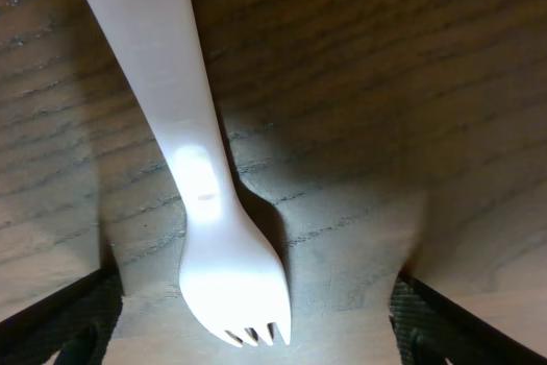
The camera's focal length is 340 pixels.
[request] How far left/right must the TCP travel to sit in line with the fork @ x=233, y=290? Report lengths in millimeters. Answer in JSON. Positive means right.
[reply] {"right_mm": -5}
[request] How far is the fork @ x=233, y=290 displaced vertically from the end effector's aim, in the end effector frame? Report lengths in millimeters. Answer in JSON. Count up as positive.
[reply] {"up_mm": 9}
